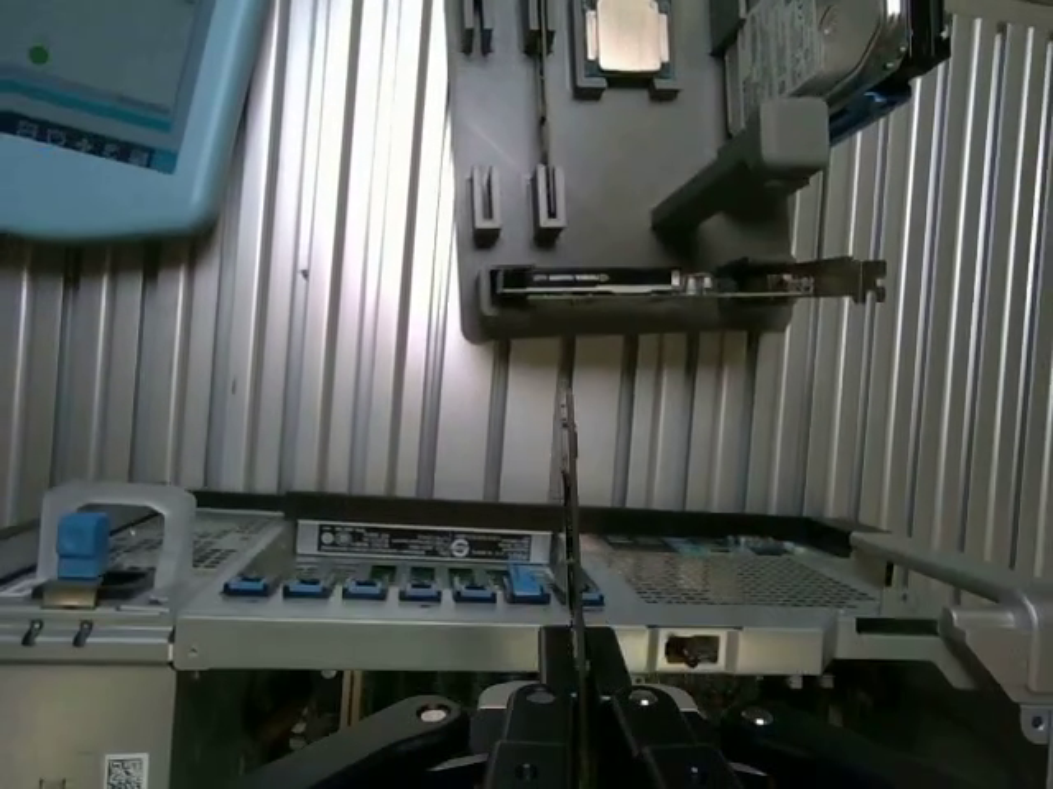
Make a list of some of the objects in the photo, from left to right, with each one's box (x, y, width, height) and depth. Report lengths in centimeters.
light blue tablet device: [0, 0, 270, 240], 32.2 cm
gray plastic tray: [446, 0, 345, 342], 38.6 cm
silver hard drive: [724, 0, 186, 135], 28.7 cm

